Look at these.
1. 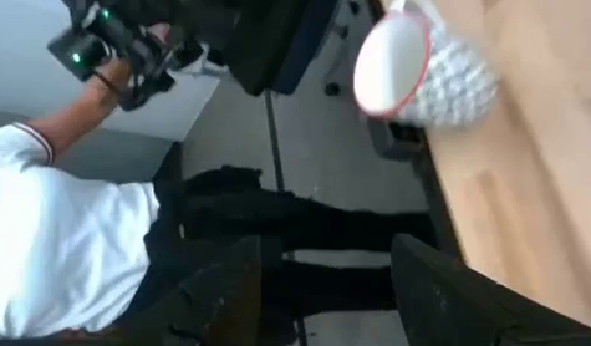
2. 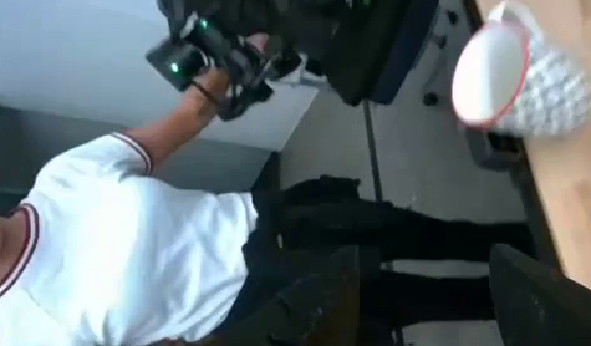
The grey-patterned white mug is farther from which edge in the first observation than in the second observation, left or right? Right.
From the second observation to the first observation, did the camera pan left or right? Right.
